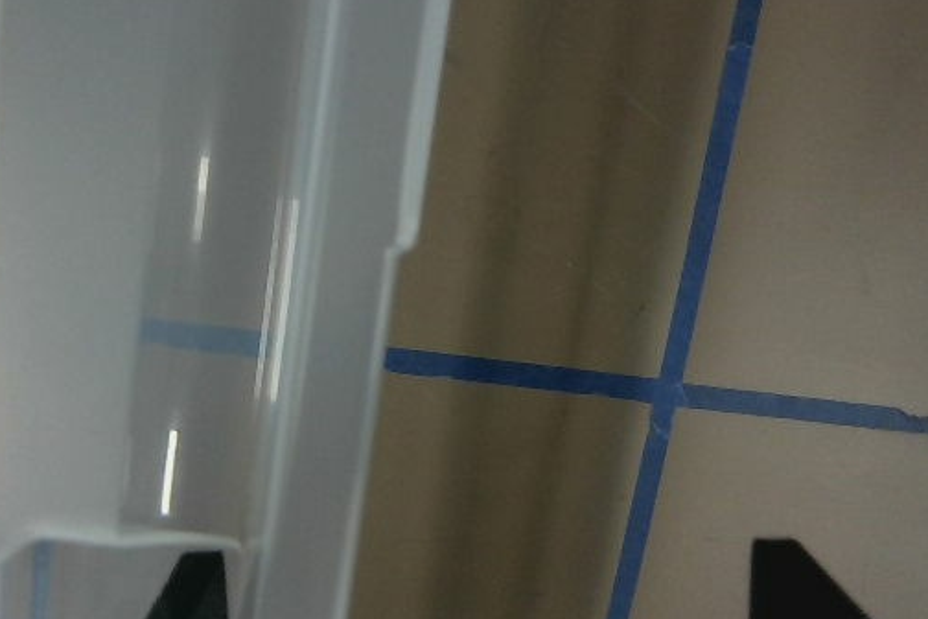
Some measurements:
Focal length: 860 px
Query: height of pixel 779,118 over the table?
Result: Its height is 0.0 cm.
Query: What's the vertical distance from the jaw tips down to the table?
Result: I'd estimate 16.6 cm.
